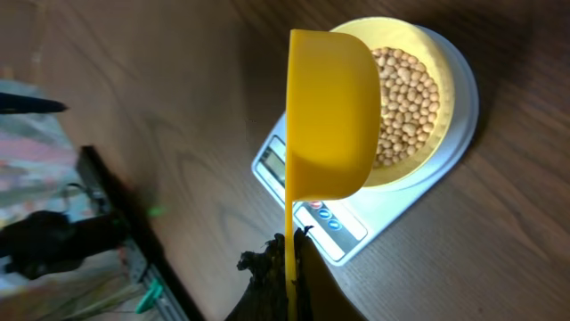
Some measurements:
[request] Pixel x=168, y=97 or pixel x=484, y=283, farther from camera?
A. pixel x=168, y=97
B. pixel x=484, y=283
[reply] A.
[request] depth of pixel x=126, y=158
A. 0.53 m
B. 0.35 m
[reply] A.
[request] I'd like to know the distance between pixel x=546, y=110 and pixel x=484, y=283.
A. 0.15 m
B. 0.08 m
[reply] A.
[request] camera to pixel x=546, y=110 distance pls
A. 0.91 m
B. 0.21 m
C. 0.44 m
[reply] B.
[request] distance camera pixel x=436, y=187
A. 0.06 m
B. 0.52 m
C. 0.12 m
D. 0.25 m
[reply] D.
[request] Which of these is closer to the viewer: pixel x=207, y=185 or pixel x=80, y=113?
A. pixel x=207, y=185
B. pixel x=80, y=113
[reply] A.
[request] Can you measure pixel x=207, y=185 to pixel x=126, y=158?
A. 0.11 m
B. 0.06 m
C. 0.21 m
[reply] C.
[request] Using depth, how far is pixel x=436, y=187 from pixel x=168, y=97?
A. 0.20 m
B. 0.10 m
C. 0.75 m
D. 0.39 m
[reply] D.
